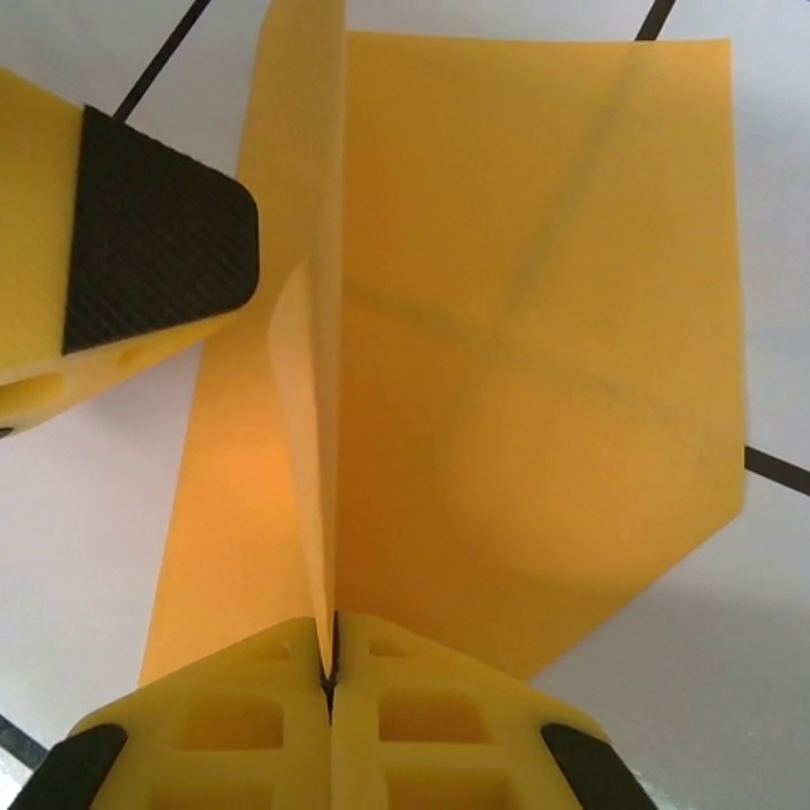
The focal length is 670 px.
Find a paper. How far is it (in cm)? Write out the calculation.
Pixel: (540, 437)
Edges: (213, 338), (742, 391)
Apparent size = sqrt((742 - 213)**2 + (391 - 338)**2) = 532 px
Physical size ~ 9.6 cm
Depth = focal length * physical size / apparent size = 670 * 9.6 / 532 = 12.1 cm
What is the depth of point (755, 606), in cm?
10.3
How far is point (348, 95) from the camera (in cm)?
14.6
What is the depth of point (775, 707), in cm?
9.8
